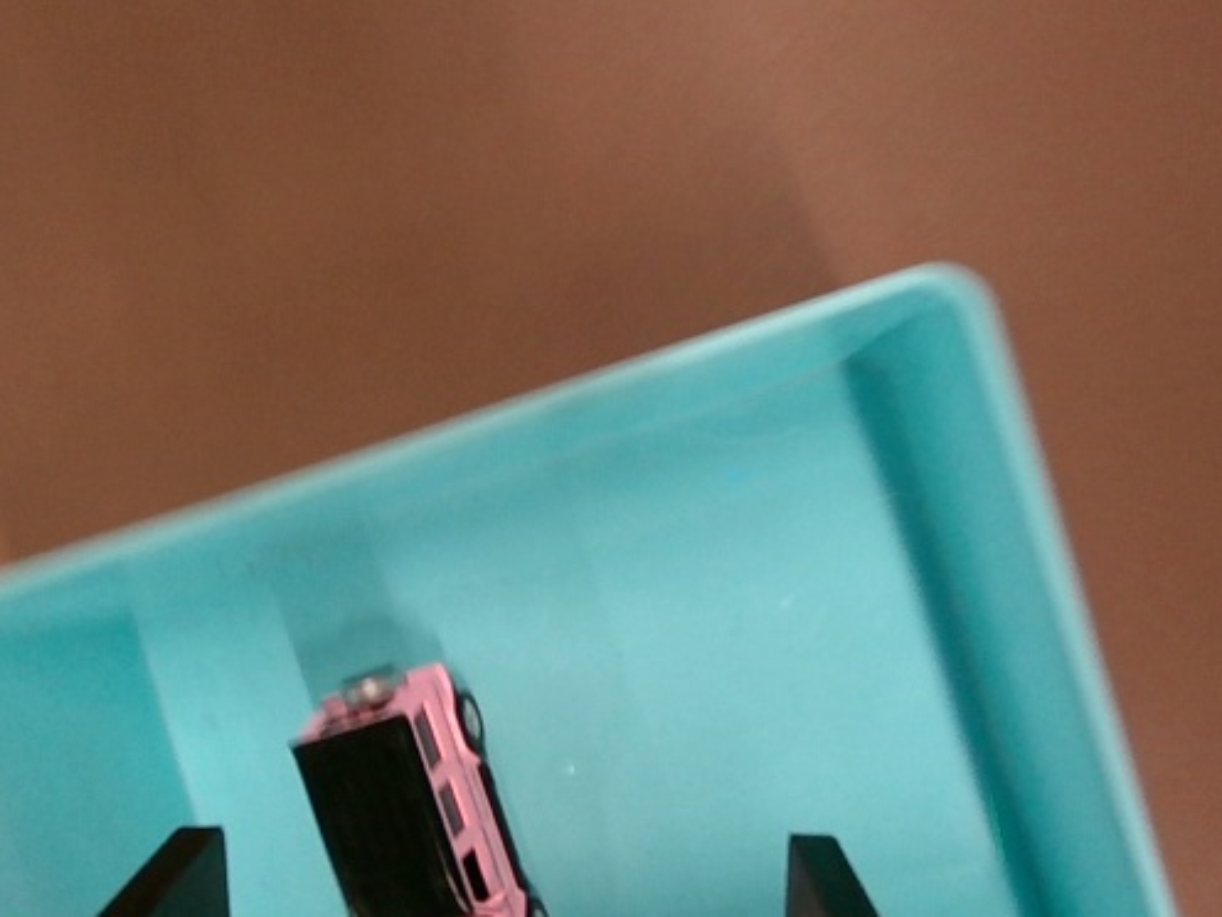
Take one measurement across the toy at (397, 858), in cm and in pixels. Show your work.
Actual size ≈ 5.9 cm
Edge pixels: (338, 879), (504, 823)
Size in pixels = √((504 - 338)² + (879 - 823)²) = 175 px
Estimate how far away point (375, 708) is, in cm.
30.7
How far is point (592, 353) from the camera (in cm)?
34.5
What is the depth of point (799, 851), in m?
0.14
